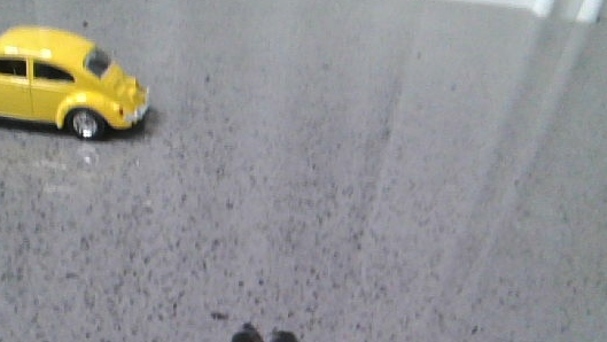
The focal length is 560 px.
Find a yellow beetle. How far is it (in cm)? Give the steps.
Location: (39, 75)
Edges: (27, 119), (39, 28)
Apparent size = √((39 - 27)² + (119 - 28)²) = 92 px
Actual size ≈ 4.6 cm
Depth = focal length × actual size / apparent size = 560 × 4.6 / 92 = 28.0 cm
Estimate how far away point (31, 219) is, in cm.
22.4
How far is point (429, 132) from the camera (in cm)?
33.2
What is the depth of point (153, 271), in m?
0.206
